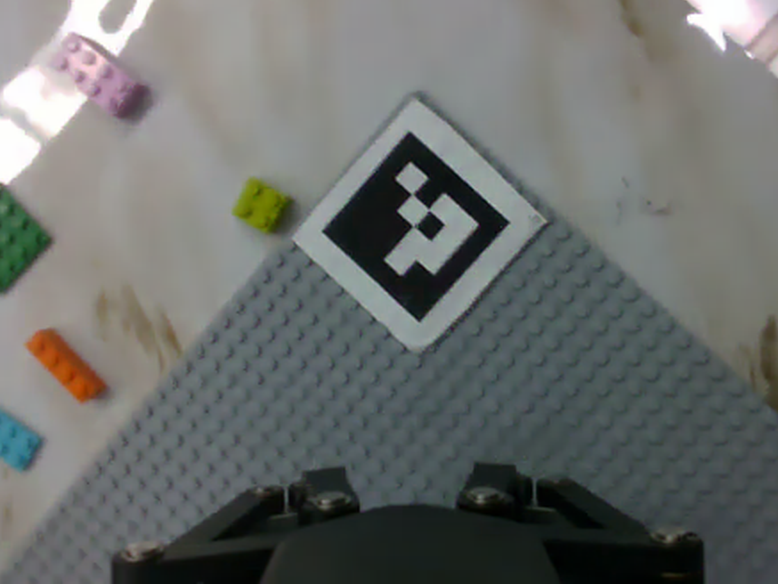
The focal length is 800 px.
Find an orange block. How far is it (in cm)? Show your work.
Location: (47, 344)
Edges: (35, 333), (95, 396)
Apparent size = sqrt((95 - 35)^2 + (396 - 333)^2) = 87 px
Actual size ≈ 3.9 cm
Distance from the camera = focal length * actual size / apparent size = 800 * 3.9 / 87 = 35.9 cm
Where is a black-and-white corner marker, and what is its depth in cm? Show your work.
Location: (422, 221)
Edges: (355, 298), (481, 157)
Apparent size = sqrt((481 - 355)^2 + (298 - 157)^2) = 189 px
Actual size ≈ 7.5 cm
Distance from the camera = focal length * actual size / apparent size = 800 * 7.5 / 189 = 31.7 cm
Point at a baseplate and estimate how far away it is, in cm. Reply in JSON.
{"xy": [568, 385], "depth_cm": 30.2}
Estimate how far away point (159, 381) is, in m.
0.340
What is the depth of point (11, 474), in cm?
35.3
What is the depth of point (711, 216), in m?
0.294
